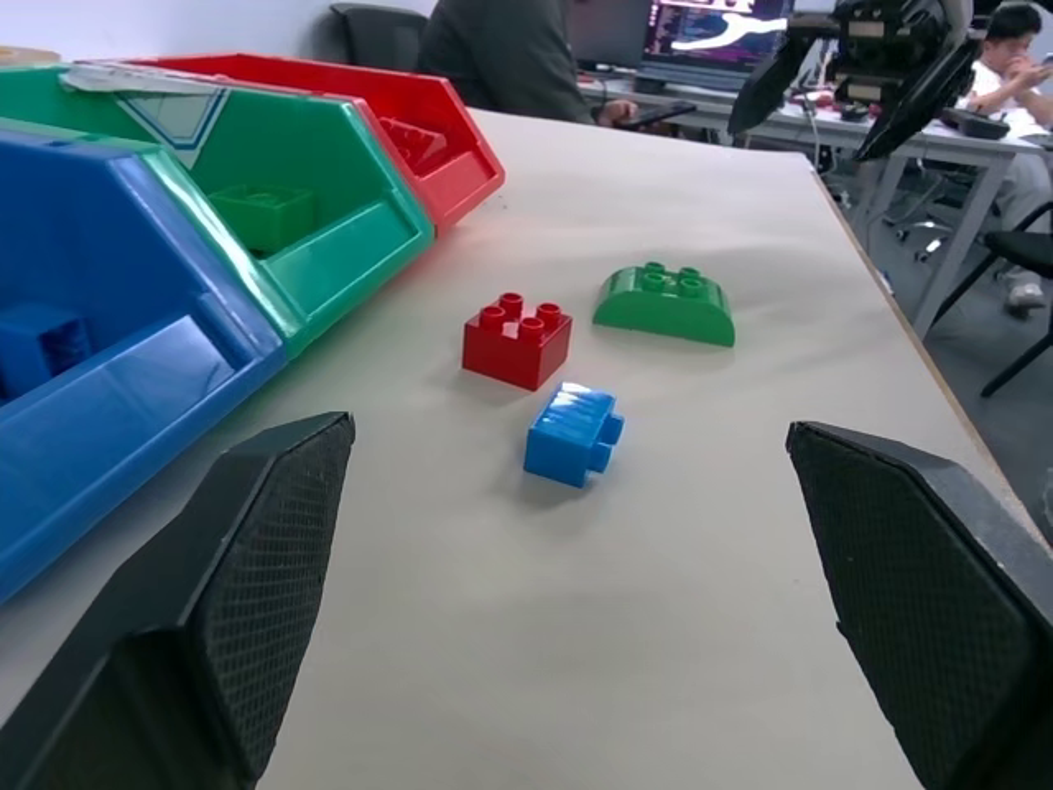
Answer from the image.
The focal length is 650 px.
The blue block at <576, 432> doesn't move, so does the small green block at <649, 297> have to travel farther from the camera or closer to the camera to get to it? closer
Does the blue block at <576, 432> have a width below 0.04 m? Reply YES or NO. YES
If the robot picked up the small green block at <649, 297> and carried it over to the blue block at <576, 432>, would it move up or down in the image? down
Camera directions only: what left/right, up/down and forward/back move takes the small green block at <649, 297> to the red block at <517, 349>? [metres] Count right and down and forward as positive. [-0.056, 0.027, -0.050]
